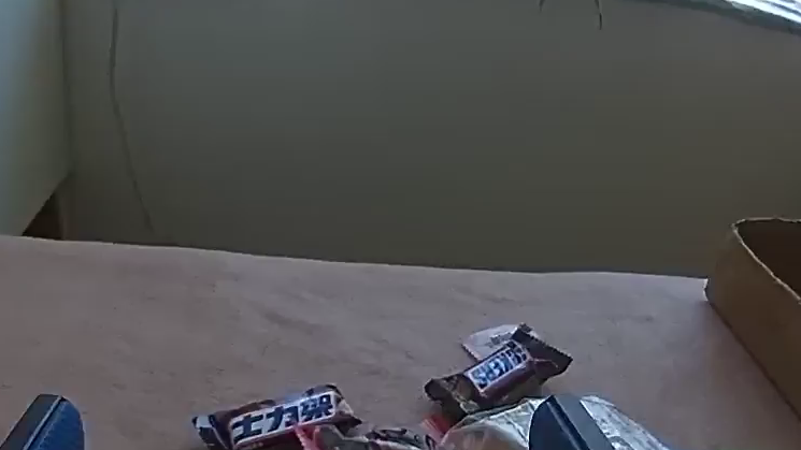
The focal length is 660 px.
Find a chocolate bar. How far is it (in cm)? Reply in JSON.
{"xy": [244, 438], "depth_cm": 28.4}
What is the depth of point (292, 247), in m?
0.881
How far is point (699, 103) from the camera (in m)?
0.787
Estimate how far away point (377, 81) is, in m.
0.779
